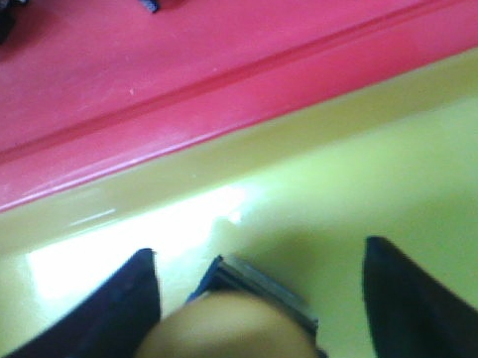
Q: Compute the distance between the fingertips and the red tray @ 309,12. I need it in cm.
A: Straight-line range from the fingertips to the red tray @ 309,12: 10.1 centimeters.
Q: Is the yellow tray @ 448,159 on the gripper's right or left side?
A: Compared with the jaws, the yellow tray @ 448,159 is off to the right.
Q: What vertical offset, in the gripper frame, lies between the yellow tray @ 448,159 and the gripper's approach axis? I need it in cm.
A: In the end effector frame, the vertical misalignment between the approach axis and the yellow tray @ 448,159 is 0.9 centimeters up.
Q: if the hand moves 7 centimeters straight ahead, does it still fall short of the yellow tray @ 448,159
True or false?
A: false
